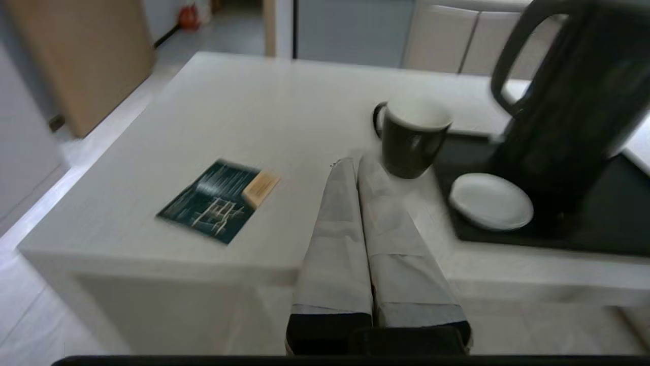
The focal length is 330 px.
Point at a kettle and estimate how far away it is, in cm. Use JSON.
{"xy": [579, 111], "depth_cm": 39.9}
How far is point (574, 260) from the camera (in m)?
0.391
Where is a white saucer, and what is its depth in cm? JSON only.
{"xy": [493, 202], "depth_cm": 44.5}
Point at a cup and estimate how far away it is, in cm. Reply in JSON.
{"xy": [412, 133], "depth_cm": 41.8}
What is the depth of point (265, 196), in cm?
42.8
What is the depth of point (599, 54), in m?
0.363
